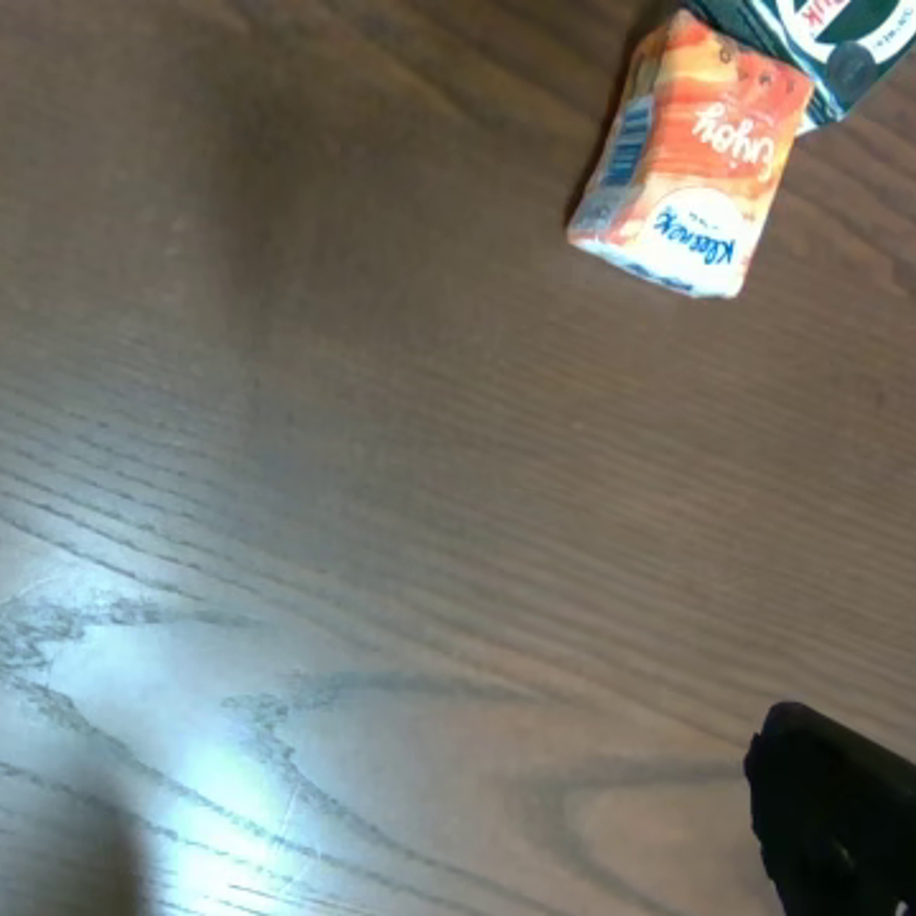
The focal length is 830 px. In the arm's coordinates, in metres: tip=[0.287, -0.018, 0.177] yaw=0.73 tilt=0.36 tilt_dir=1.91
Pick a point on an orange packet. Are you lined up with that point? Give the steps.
Orange packet: pixel (673, 215)
Where the gripper would land: (262, 494)
Error right in the image: about 0.123 m
Error up in the image: about 0.090 m
Image right, in the arm's axes = (cos(yaw), sin(yaw)) = (cos(0.73), sin(0.73)) = (0.745, 0.667)
Image up, in the arm's axes = (-sin(yaw), cos(yaw)) = (-0.667, 0.745)
Move = error right * image right + error up * image up = 0.123 * (0.745, 0.667) + 0.090 * (-0.667, 0.745) = (0.032, 0.149) m
New position = tip + move = (0.287, -0.018) + (0.032, 0.149) = (0.319, 0.131) m
Distance to move = sqrt(0.032^2 + 0.149^2) = 0.152 m
Lined up (within 0.02 m)? 0.152 >= 0.02, so no
